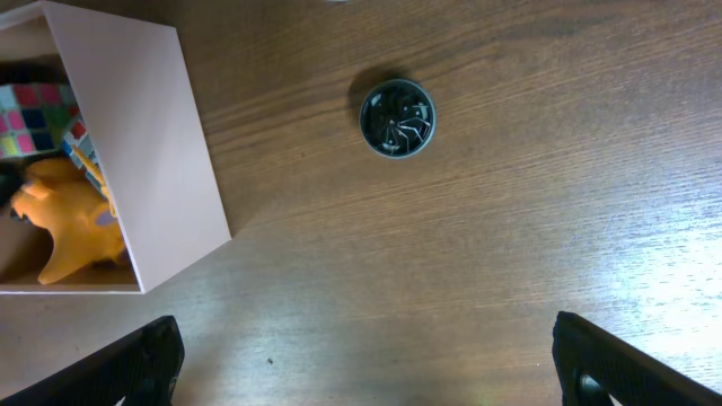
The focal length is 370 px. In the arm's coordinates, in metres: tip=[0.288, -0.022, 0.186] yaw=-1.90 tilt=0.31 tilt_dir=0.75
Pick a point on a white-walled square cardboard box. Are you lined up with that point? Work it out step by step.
White-walled square cardboard box: at (119, 51)
Going straight down, the gripper lands at: (430, 176)
Error right in the picture ≈ -0.207 m
Error up in the picture ≈ 0.088 m
Picture right, in the arm's axes = (cos(yaw), sin(yaw)) = (cos(-1.90), sin(-1.90)) = (-0.323, -0.946)
Picture up, in the arm's axes = (-sin(yaw), cos(yaw)) = (0.946, -0.323)
Move = error right × picture right + error up × picture up = -0.207 × (-0.323, -0.946) + 0.088 × (0.946, -0.323) = (0.150, 0.167) m
Goal = tip + move = (0.288, -0.022) + (0.150, 0.167) = (0.438, 0.145) m
Length of the move = √(0.150² + 0.167²) = 0.224 m
Lined up (within 0.02 m)? 0.224 ≥ 0.02, so no
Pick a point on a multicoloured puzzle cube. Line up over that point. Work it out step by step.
Multicoloured puzzle cube: at (38, 105)
Going straight down, the gripper lands at: (430, 176)
Error right in the picture ≈ -0.326 m
Error up in the picture ≈ 0.051 m
Picture right, in the arm's axes = (cos(yaw), sin(yaw)) = (cos(-1.90), sin(-1.90)) = (-0.323, -0.946)
Picture up, in the arm's axes = (-sin(yaw), cos(yaw)) = (0.946, -0.323)
Move = error right × picture right + error up × picture up = -0.326 × (-0.323, -0.946) + 0.051 × (0.946, -0.323) = (0.154, 0.292) m
Goal = tip + move = (0.288, -0.022) + (0.154, 0.292) = (0.442, 0.270) m
Length of the move = √(0.154² + 0.292²) = 0.330 m
Already lined up (within 0.02 m)? 0.330 ≥ 0.02, so no
